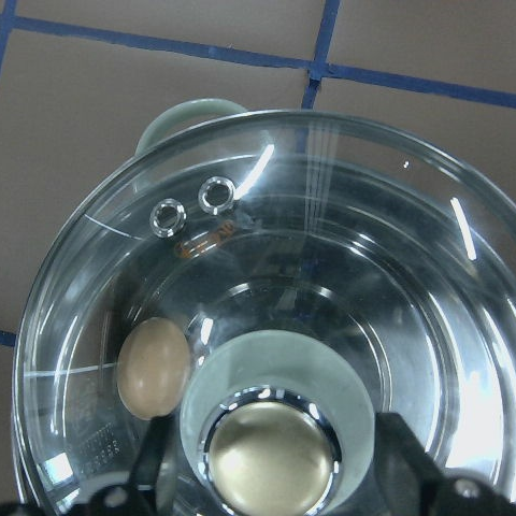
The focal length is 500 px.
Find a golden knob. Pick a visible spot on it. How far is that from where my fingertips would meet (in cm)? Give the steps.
Where the fingertips would meet: at (274, 441), depth ≈ 16.0 cm
Golden knob: at (270, 458), depth ≈ 15.1 cm
Forward = object depth − fingertip depth = 15.1 − 16.0 = -0.9 cm
Right of the fingertips ≈ -0.2 cm
Down from the fingertips ≈ 0.2 cm
Straight-line distance = √(forward² + right² + down²) = √((-0.9)² + (-0.2)² + 0.2²) = 0.9 cm
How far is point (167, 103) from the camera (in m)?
0.366
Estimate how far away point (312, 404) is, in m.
0.155
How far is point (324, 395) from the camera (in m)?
0.163
